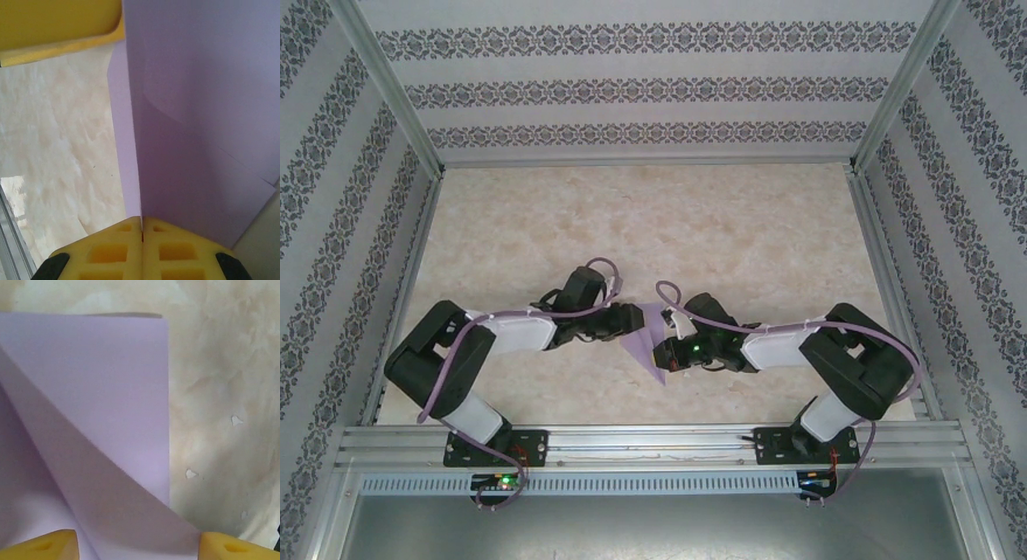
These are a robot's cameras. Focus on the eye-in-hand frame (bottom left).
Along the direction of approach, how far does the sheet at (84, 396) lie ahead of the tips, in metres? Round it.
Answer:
0.04 m.
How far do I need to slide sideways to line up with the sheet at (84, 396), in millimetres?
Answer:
Close to 19 mm to the left.
